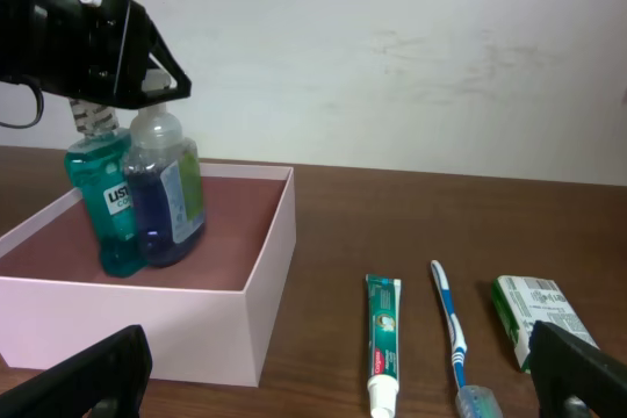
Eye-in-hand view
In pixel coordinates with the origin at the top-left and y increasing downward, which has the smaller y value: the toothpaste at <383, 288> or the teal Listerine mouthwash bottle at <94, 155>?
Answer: the teal Listerine mouthwash bottle
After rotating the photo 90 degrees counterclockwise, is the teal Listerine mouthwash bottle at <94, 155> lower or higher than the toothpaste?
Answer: lower
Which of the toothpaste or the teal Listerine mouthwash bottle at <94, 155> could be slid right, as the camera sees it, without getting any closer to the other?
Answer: the toothpaste
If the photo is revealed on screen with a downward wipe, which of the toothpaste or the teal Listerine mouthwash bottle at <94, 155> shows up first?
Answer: the teal Listerine mouthwash bottle
